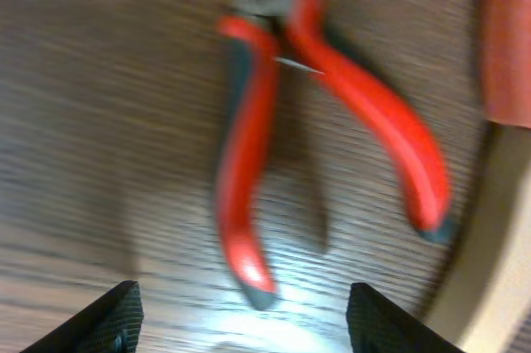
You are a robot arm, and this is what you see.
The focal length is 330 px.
(1) Does pointing the jaws straight at the orange-and-black pliers require an upward or a downward shift in the gripper camera image?
Solution: Up.
(2) how far do I still have to push forward to be even with the orange-and-black pliers
Solution: About 1.7 cm.
(3) How should I move, left or right, to get my gripper in line with the orange-and-black pliers?
Solution: Right.
